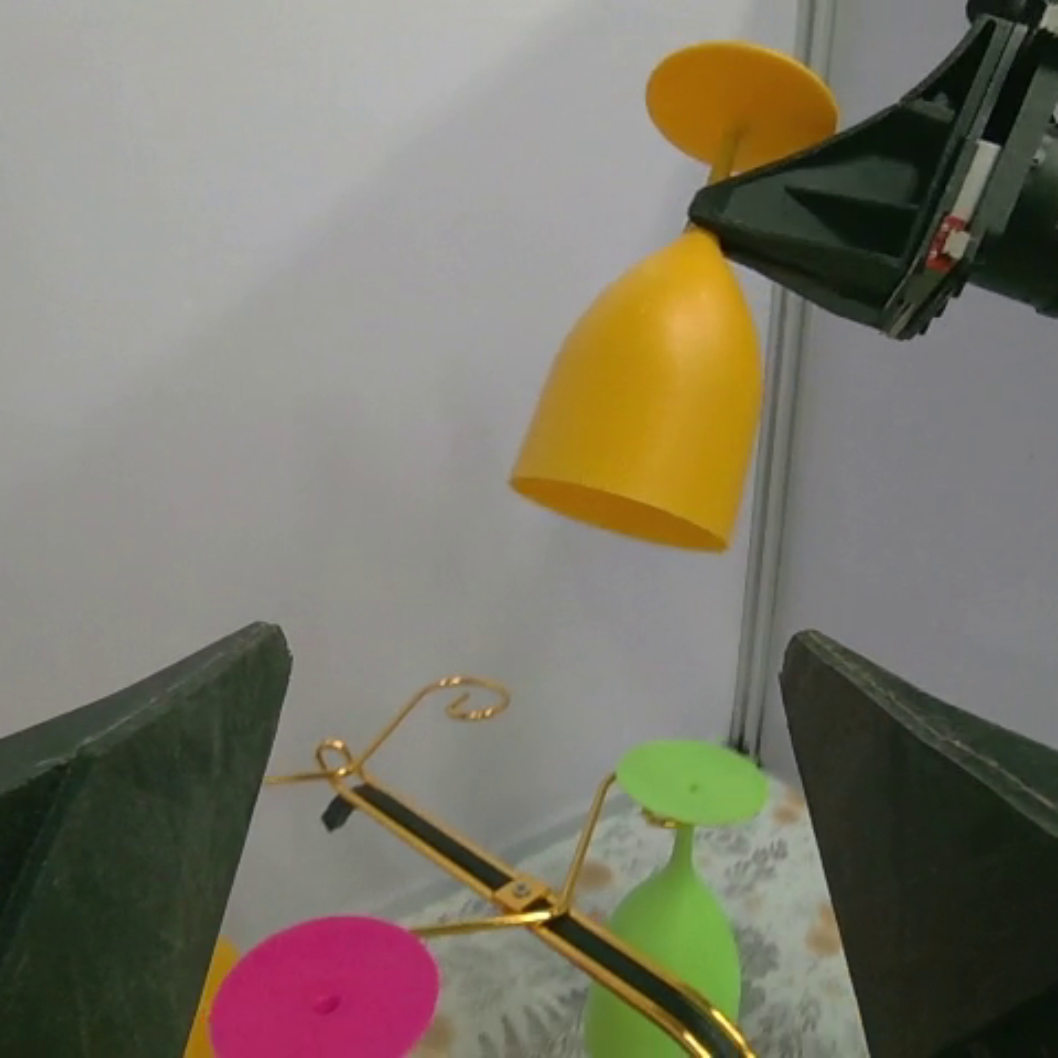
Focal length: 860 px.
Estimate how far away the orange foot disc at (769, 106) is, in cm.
31.7
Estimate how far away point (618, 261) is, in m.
0.740
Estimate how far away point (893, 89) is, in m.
0.768
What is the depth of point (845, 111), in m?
0.807
